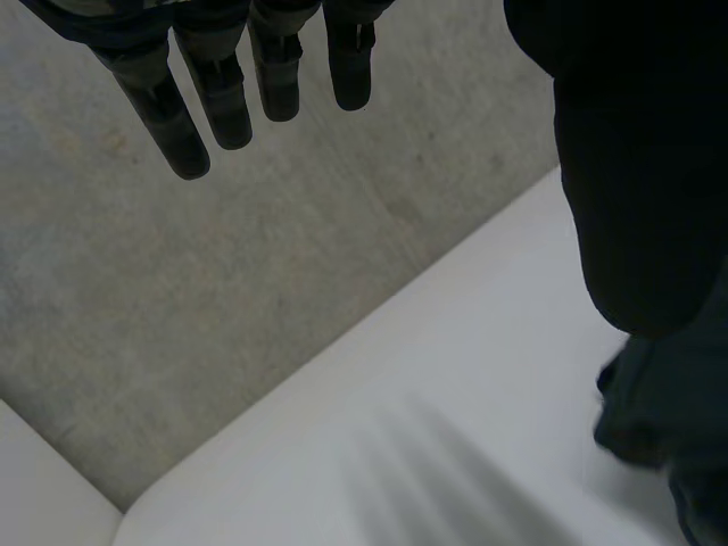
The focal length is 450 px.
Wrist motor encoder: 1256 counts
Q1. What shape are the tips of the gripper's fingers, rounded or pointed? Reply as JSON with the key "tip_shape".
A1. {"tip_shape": "rounded"}

Q2. How far does the camera sit from pixel (420, 122)?
A2. The estimated depth of pixel (420, 122) from the camera is 70.0 centimeters.

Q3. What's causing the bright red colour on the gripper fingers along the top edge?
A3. They're black, not red.

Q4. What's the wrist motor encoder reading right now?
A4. 1256 counts

Q5. Looking at this photo, what's the depth of the spot near (171, 319)?
A5. The estimated depth of the spot near (171, 319) from the camera is 63.2 centimeters.

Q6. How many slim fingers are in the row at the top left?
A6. There are four slim fingers in that row.

